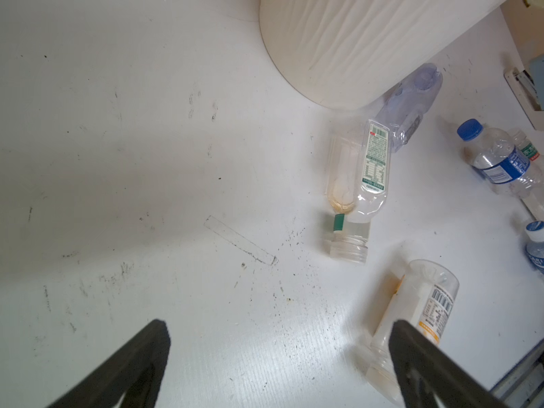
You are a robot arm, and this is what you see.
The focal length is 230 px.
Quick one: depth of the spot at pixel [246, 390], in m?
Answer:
0.221 m
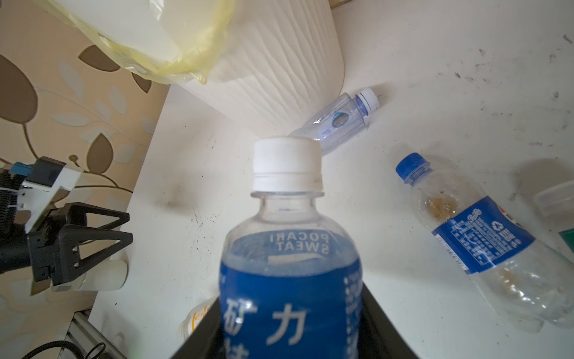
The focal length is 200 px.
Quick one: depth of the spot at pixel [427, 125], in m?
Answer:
0.265 m
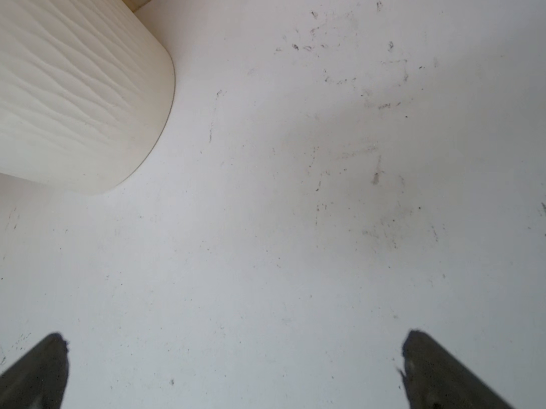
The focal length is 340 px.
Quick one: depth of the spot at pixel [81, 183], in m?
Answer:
0.358 m
